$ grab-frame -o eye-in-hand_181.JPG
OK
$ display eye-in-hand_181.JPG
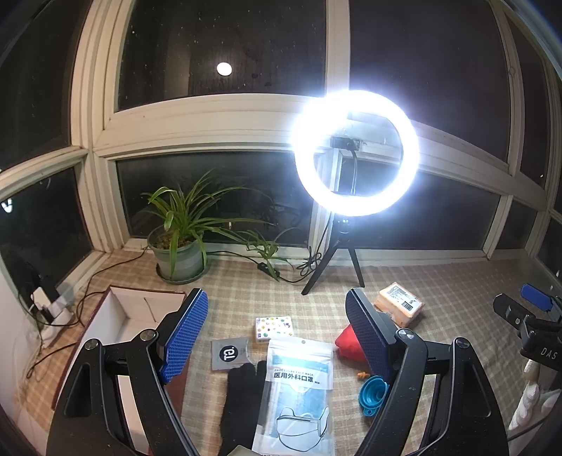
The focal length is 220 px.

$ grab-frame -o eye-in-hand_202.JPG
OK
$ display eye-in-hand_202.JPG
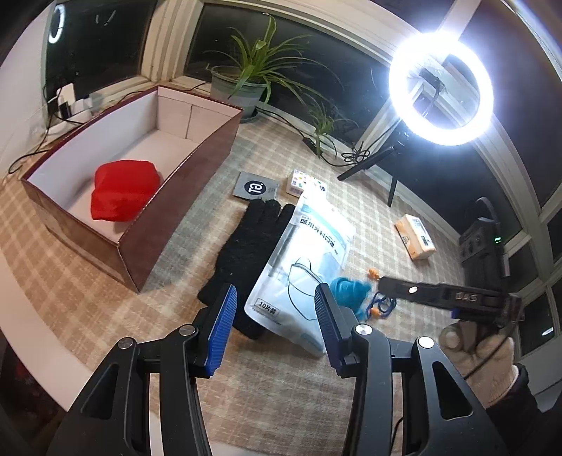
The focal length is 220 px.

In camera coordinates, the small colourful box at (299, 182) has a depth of 37.6 centimeters.
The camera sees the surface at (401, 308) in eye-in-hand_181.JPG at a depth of 41.2 centimeters.
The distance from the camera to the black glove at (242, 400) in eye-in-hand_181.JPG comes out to 26.4 centimeters.
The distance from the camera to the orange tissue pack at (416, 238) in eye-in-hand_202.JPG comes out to 42.7 centimeters.
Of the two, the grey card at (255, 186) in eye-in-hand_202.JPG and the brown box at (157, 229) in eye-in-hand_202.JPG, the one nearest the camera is the brown box.
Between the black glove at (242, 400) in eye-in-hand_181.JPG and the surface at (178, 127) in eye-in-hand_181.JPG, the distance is 58.5 centimeters.
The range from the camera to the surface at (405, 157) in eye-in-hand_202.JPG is 56.3 centimeters.
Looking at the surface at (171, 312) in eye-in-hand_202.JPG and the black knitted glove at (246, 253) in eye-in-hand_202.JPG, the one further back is the black knitted glove at (246, 253) in eye-in-hand_202.JPG.
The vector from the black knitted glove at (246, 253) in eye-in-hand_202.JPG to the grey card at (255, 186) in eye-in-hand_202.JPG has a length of 14.3 centimeters.
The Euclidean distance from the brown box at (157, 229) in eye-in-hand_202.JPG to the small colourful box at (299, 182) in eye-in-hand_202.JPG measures 25.5 centimeters.
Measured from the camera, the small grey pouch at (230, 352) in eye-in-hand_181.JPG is 35.5 centimeters away.
